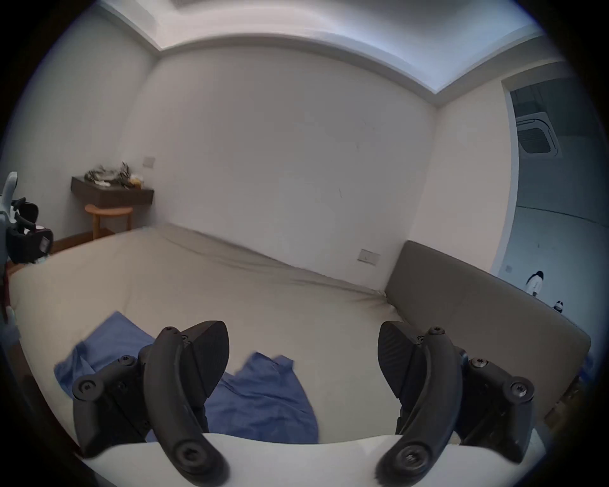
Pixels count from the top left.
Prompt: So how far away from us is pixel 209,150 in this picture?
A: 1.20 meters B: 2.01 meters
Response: A: 1.20 meters

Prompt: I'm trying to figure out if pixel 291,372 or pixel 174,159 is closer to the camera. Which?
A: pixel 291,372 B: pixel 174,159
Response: A: pixel 291,372

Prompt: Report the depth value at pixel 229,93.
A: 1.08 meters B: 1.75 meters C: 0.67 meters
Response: A: 1.08 meters

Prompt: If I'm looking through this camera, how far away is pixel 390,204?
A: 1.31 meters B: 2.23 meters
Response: A: 1.31 meters

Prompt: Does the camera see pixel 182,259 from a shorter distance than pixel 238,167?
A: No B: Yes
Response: B: Yes

